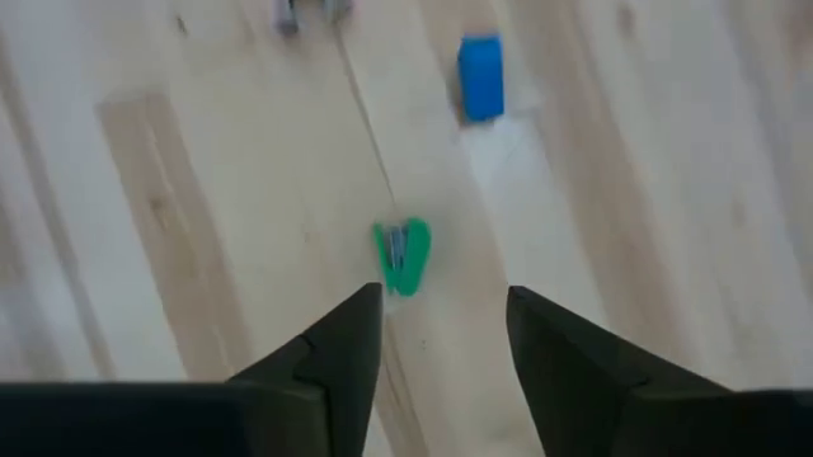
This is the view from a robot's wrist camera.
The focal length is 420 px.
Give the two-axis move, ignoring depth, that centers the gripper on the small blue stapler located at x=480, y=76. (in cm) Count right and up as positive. [2.4, 5.5]
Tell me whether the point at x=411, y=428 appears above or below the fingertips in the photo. below
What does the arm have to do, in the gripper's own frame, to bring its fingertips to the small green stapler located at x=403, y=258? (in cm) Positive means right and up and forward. [-1.3, -2.9, 8.9]
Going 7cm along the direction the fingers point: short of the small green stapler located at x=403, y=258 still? yes
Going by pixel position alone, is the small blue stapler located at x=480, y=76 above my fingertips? yes
